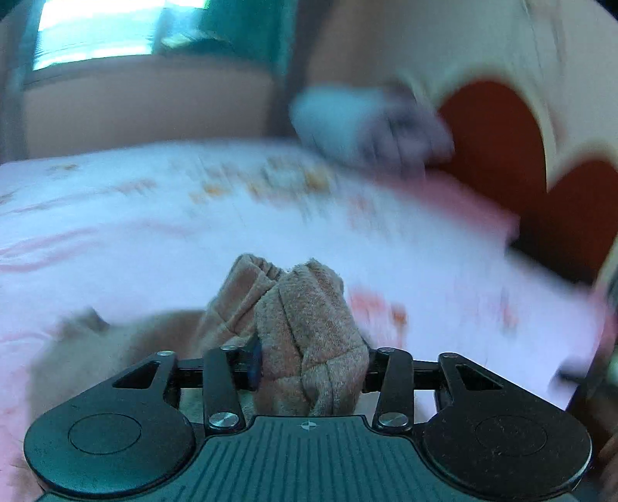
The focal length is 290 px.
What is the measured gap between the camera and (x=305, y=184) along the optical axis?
81.3 centimetres

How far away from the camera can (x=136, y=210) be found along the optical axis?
0.524 m

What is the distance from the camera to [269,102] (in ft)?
5.343

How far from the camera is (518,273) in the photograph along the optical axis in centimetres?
62.4

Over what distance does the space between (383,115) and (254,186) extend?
0.515 m

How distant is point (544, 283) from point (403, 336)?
615 mm

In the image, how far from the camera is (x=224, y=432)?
0.196 feet

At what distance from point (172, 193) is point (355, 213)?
447 mm

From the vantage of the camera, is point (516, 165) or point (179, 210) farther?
point (516, 165)

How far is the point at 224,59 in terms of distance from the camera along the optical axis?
1333 millimetres

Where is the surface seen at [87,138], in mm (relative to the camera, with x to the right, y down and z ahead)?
(-1226, -725, 1141)

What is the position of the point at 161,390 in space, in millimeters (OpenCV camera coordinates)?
(-42, 35, 70)

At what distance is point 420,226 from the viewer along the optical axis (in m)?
0.718

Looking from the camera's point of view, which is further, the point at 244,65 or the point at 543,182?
the point at 244,65

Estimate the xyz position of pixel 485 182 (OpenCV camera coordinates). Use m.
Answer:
(0.725, -0.350, 0.980)

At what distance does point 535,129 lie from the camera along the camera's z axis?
0.734 metres

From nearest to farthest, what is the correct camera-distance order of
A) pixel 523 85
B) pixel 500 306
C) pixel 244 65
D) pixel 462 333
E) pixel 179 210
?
pixel 462 333, pixel 500 306, pixel 179 210, pixel 523 85, pixel 244 65

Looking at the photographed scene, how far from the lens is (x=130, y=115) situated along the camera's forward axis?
122.6 cm

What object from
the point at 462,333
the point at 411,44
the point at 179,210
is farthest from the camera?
the point at 411,44

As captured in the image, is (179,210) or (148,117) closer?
(179,210)

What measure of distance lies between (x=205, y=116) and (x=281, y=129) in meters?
0.488

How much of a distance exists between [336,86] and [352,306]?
187.3 cm

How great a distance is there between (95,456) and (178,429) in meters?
0.022
